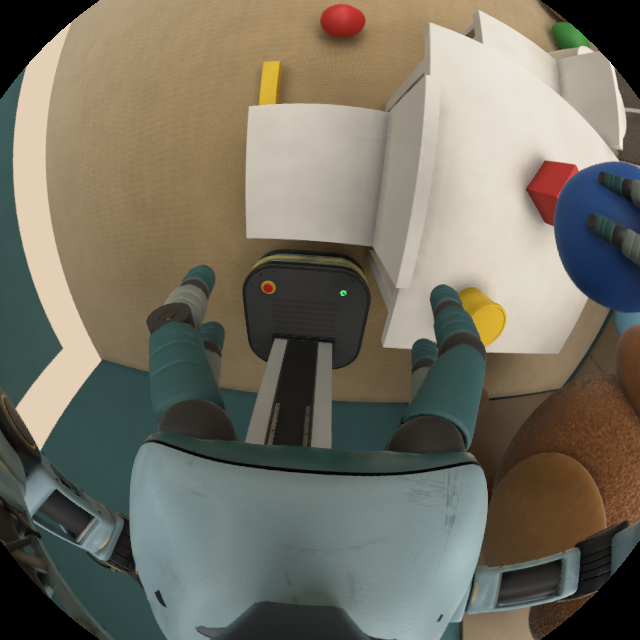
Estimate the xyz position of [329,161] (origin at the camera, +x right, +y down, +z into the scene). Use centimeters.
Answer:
(2.2, -37.3, 46.4)

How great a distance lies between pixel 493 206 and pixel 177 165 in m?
1.088

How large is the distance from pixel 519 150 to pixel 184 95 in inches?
44.86

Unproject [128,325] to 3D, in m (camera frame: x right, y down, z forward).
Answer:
(-1.276, 0.037, 1.195)

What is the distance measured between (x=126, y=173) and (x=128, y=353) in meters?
1.280

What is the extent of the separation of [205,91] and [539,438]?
1779 millimetres

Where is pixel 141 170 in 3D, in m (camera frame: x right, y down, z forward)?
(-0.814, -0.681, 0.690)

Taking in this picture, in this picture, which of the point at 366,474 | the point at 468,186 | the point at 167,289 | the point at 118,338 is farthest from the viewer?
the point at 118,338

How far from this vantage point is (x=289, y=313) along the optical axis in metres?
0.798

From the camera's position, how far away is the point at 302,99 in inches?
22.65

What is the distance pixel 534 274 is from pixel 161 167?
1.350 meters

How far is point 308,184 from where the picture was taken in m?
0.498

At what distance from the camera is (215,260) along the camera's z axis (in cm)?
95.0

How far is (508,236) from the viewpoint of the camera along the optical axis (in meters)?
0.343

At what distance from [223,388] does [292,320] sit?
3.118 ft

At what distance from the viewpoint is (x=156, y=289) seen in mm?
1040

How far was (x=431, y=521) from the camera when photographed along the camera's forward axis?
23 mm

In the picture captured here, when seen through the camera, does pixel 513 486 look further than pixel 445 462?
Yes

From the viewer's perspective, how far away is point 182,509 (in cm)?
2.2

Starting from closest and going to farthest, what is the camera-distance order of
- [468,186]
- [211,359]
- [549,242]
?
[211,359], [468,186], [549,242]

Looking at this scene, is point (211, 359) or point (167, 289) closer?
point (211, 359)

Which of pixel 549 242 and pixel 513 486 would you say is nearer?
pixel 549 242

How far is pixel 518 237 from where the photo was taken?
0.340m
